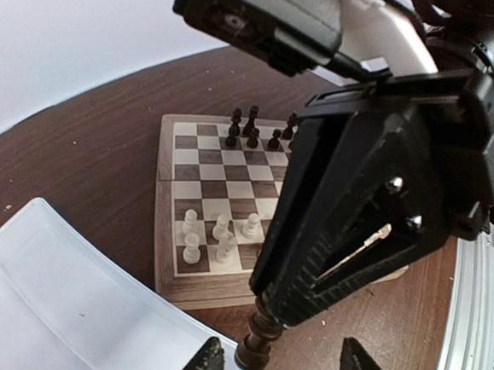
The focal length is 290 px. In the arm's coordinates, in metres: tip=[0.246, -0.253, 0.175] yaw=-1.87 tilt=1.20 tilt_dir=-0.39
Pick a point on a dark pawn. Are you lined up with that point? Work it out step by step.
Dark pawn: pixel (273, 145)
Spot straight below the gripper: (263, 368)
Offset right in the image ~ 0.018 m
Offset up in the image ~ 0.313 m
Image right, in the arm's axes = (cos(yaw), sin(yaw)) = (cos(-1.87), sin(-1.87)) = (-0.295, -0.956)
Image up, in the arm's axes = (-sin(yaw), cos(yaw)) = (0.956, -0.295)
Move = offset right * image right + offset up * image up = 0.018 * (-0.295, -0.956) + 0.313 * (0.956, -0.295) = (0.294, -0.110) m
Target = tip + move = (0.246, -0.253) + (0.294, -0.110) = (0.540, -0.363) m
Length of the move = sqrt(0.294**2 + (-0.110)**2) = 0.314 m
Lined up (within 0.02 m)? 0.314 >= 0.02, so no
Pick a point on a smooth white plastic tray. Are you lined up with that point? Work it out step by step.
Smooth white plastic tray: pixel (85, 332)
Spot straight below the gripper: (263, 368)
Offset right in the image ~ -0.141 m
Offset up in the image ~ 0.026 m
Image right, in the arm's axes = (cos(yaw), sin(yaw)) = (cos(-1.87), sin(-1.87)) = (-0.295, -0.956)
Image up, in the arm's axes = (-sin(yaw), cos(yaw)) = (0.956, -0.295)
Move = offset right * image right + offset up * image up = -0.141 * (-0.295, -0.956) + 0.026 * (0.956, -0.295) = (0.066, 0.127) m
Target = tip + move = (0.246, -0.253) + (0.066, 0.127) = (0.312, -0.126) m
Length of the move = sqrt(0.066**2 + 0.127**2) = 0.143 m
Lined up (within 0.02 m)? 0.143 >= 0.02, so no
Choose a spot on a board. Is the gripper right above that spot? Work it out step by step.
Board: pixel (214, 179)
Spot straight below the gripper: (263, 368)
Offset right in the image ~ -0.050 m
Offset up in the image ~ 0.224 m
Image right, in the arm's axes = (cos(yaw), sin(yaw)) = (cos(-1.87), sin(-1.87)) = (-0.295, -0.956)
Image up, in the arm's axes = (-sin(yaw), cos(yaw)) = (0.956, -0.295)
Move = offset right * image right + offset up * image up = -0.050 * (-0.295, -0.956) + 0.224 * (0.956, -0.295) = (0.229, -0.018) m
Target = tip + move = (0.246, -0.253) + (0.229, -0.018) = (0.475, -0.271) m
Length of the move = sqrt(0.229**2 + (-0.018)**2) = 0.230 m
Lined up (within 0.02 m)? 0.230 >= 0.02, so no
